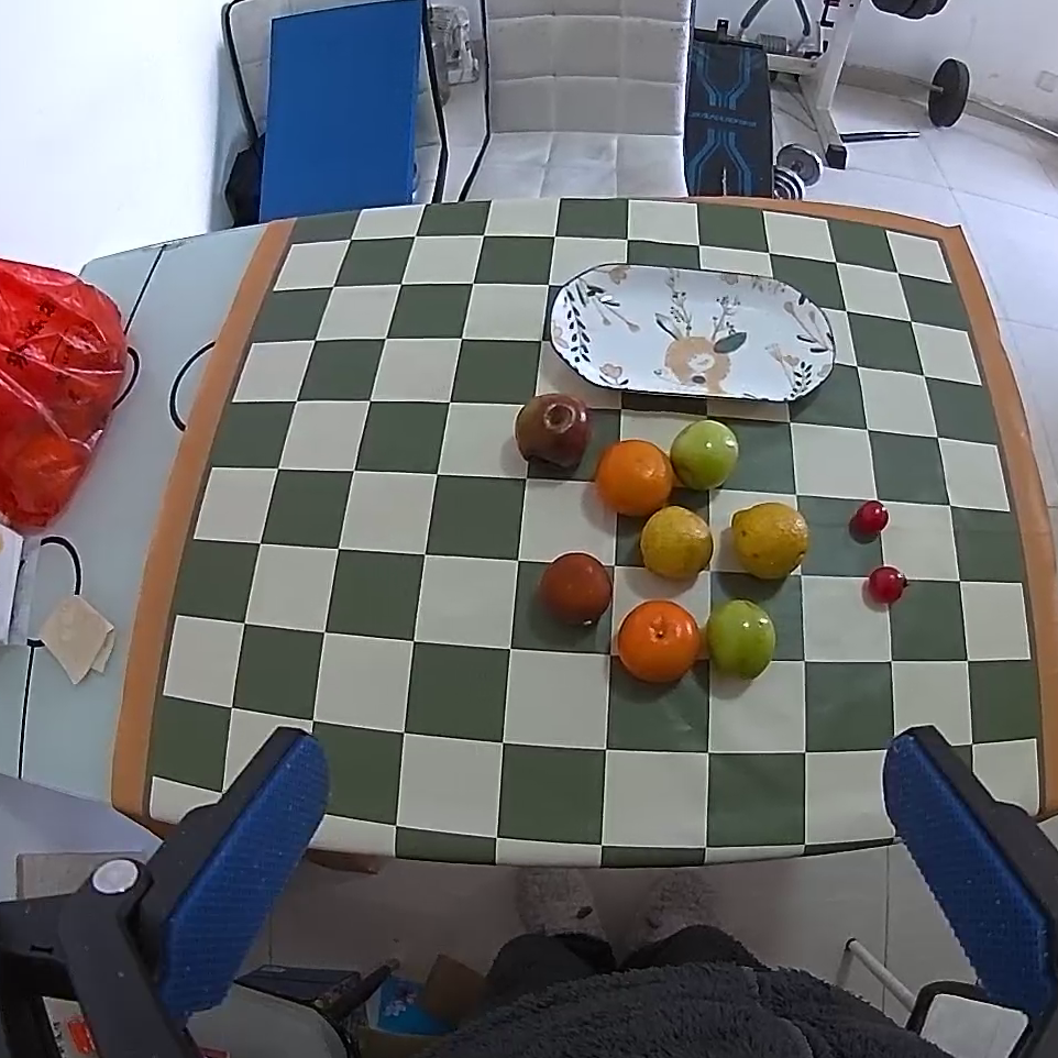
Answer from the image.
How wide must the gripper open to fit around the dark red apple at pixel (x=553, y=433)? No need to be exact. About 0.06 meters
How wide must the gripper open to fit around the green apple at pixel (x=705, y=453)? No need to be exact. About 0.06 meters
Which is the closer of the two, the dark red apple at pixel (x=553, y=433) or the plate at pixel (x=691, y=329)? The dark red apple
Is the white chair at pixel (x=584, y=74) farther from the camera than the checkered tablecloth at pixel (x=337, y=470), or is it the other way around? The white chair
